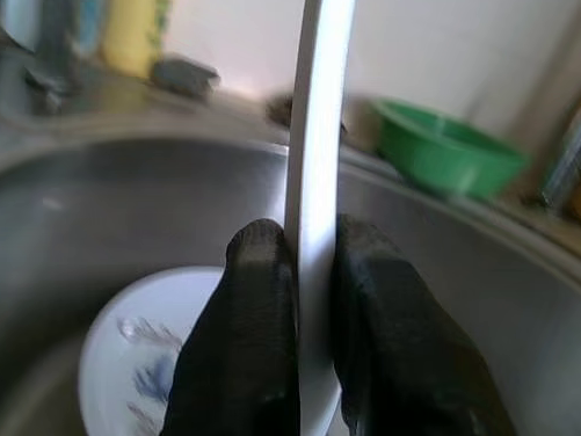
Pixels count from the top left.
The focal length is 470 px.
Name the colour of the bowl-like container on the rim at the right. The container is green.
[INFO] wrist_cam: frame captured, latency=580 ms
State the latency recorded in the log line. The recorded latency is 580 ms.
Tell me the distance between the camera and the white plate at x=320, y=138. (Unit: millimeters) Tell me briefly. Close to 86 mm.
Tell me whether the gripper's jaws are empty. No, the jaws are holding a long, thin, pale strip.
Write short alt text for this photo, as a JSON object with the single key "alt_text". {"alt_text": "Dark gripper jaws hold a long pale strip above a metal sink with a patterned plate inside."}
